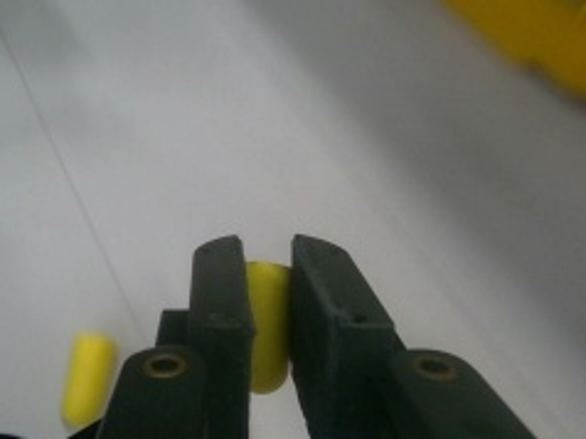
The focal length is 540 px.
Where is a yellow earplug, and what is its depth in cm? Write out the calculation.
Position in the image: (267, 274)
Edges: (268, 262), (268, 390)
Size in the image = 390 - 262 = 128 px
Physical size ≈ 2.3 cm
Distance from the camera = focal length · physical size / size in the image = 540 · 2.3 / 128 = 9.7 cm
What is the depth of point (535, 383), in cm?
15.6
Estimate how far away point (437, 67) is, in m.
0.221
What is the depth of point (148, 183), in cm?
19.5
